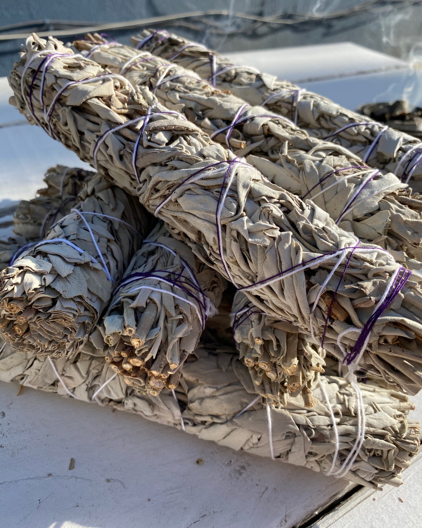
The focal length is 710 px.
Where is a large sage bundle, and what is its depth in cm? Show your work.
Pixel: (160, 313)
Opposite edges: (136, 387), (182, 241)
Apparent span = √((182 − 136)² + (387 − 241)²) = 153 px
Physical span ≈ 6.0 cm
Distance = focal length × physical span ÷ apparent span = 710 × 6.0 ÷ 153 = 27.8 cm
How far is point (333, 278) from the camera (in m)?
0.245
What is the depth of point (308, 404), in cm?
29.1
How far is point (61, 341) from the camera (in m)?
0.276
